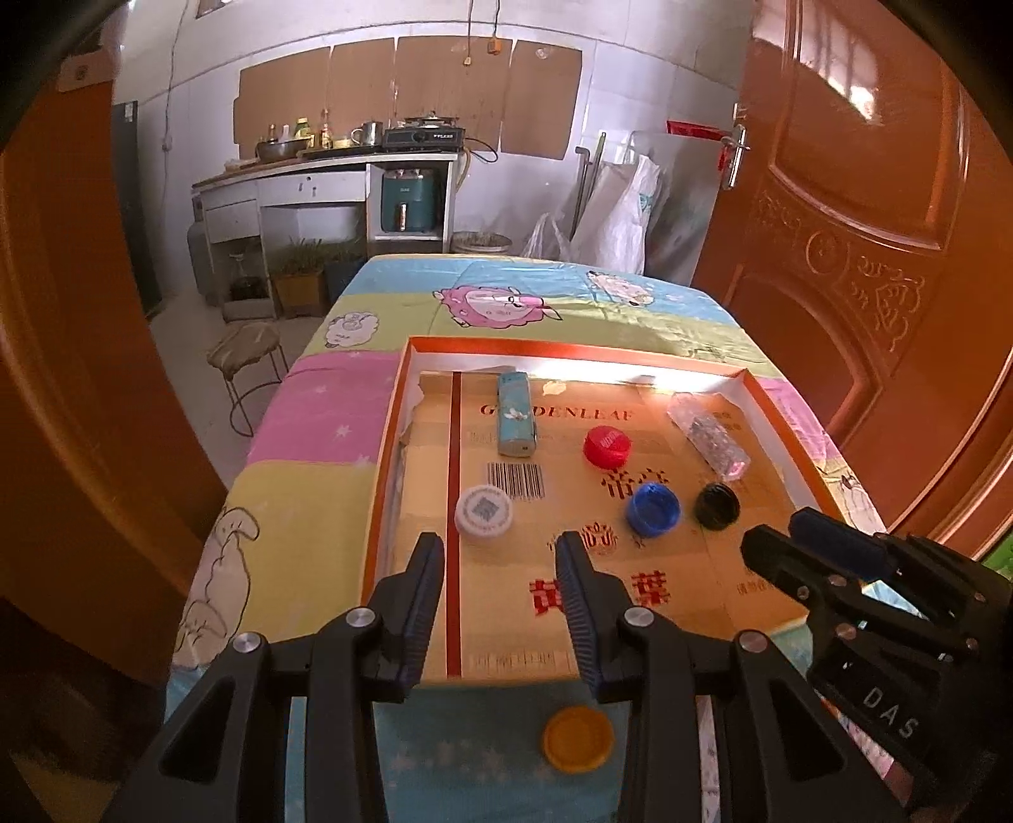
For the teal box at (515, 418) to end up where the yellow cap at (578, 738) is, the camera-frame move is 24 mm right, 138 mm down and 117 mm back.
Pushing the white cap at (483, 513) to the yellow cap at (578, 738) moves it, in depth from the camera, closer
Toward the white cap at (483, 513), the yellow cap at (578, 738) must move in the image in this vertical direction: up.
